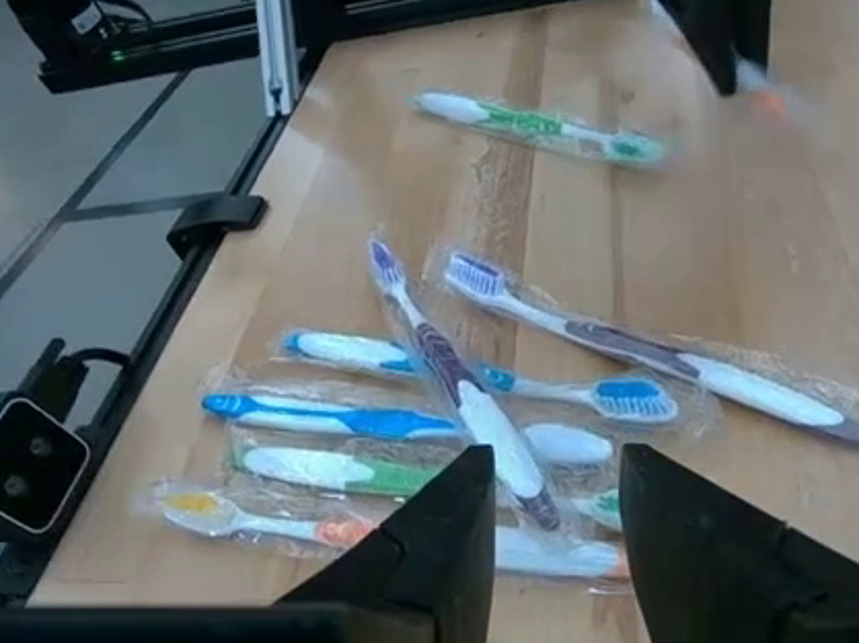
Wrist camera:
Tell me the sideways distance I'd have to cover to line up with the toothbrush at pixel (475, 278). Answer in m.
My estimate is 0.018 m left.
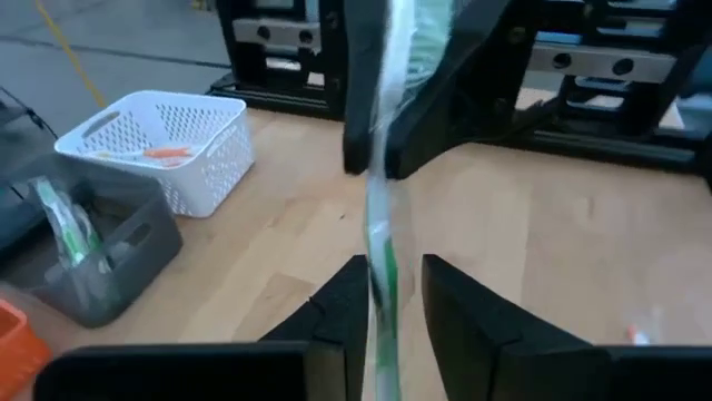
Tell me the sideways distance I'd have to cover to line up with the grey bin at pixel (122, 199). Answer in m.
My estimate is 0.298 m left.
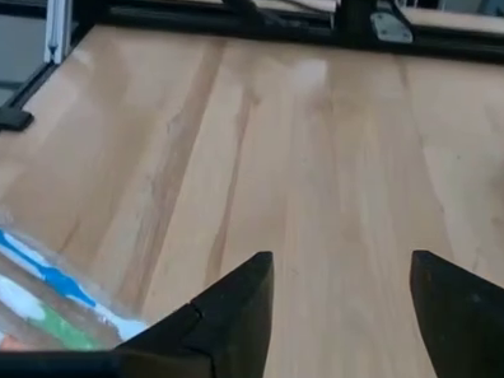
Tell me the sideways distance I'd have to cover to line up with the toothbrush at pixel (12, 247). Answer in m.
My estimate is 0.222 m left.
